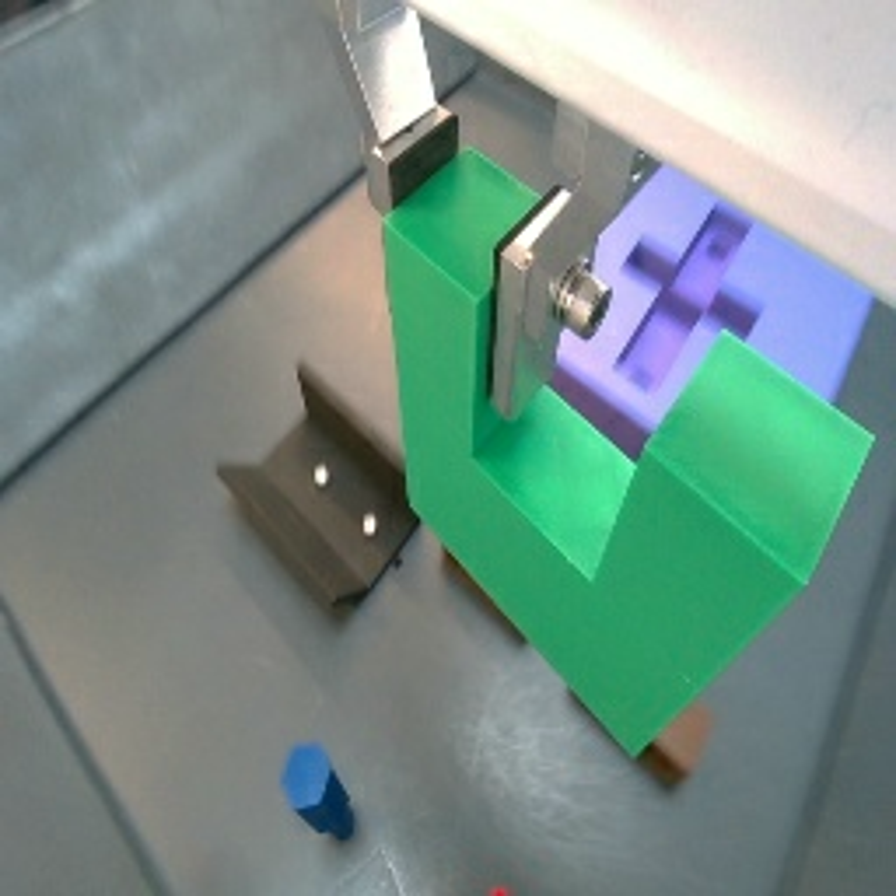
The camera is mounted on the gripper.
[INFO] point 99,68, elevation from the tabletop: 4.8 inches
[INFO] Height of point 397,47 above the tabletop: 11.6 inches
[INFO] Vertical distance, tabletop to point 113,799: 0.0 inches
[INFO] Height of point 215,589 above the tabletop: 0.0 inches
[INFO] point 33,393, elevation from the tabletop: 0.9 inches
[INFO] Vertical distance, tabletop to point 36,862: 1.1 inches
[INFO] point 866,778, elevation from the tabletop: 0.9 inches
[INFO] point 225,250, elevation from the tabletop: 0.7 inches
